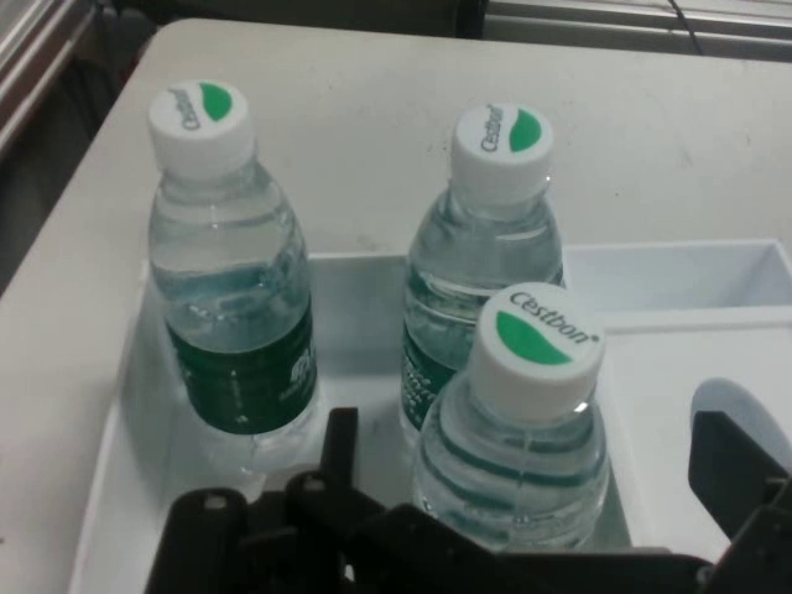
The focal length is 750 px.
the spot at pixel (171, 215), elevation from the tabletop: 0.156 m
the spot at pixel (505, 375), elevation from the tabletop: 0.184 m
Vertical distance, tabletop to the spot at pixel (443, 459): 0.139 m
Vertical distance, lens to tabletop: 0.335 m
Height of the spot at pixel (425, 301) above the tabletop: 0.122 m
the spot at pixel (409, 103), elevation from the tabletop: 0.000 m
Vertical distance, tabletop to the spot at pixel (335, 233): 0.000 m
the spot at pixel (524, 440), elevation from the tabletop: 0.158 m
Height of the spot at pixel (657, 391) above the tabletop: 0.075 m
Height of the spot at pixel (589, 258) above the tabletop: 0.074 m
